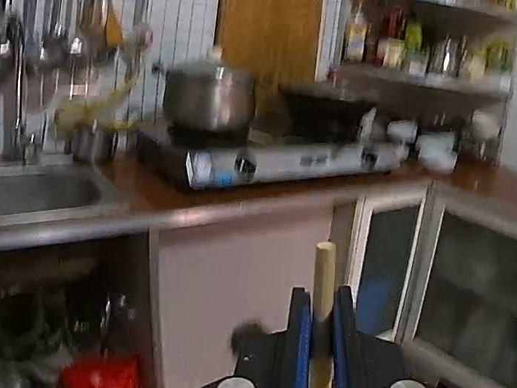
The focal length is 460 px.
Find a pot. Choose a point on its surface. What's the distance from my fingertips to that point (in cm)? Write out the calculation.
Where the fingertips would meet: at (319, 309), depth: about 13.1 cm
Pot: at (206, 95), depth: about 108.8 cm
Ahead = object depth - fingertip depth = 108.8 - 13.1 = 95.7 cm
Right of the fingertips: about -27.7 cm
Down from the fingertips: about -26.2 cm
Distance = sqrt(ahead^2 + right^2 + down^2) = sqrt(95.7^2 + (-27.7)^2 + (-26.2)^2) = 103.0 cm
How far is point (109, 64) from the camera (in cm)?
121.7
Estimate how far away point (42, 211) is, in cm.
76.9
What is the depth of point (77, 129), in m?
1.16
